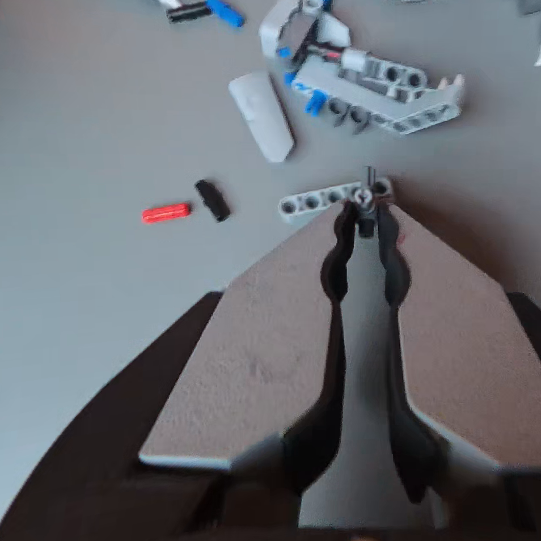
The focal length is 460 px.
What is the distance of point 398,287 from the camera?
10.5 centimetres

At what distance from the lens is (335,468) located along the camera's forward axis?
0.471 ft

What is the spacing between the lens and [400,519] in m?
0.136

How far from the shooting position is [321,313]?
0.089m

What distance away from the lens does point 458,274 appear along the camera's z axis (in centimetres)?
9.3

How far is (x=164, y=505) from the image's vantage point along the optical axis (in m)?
0.065

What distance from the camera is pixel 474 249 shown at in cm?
14.7

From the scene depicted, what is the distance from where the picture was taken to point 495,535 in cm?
4.9
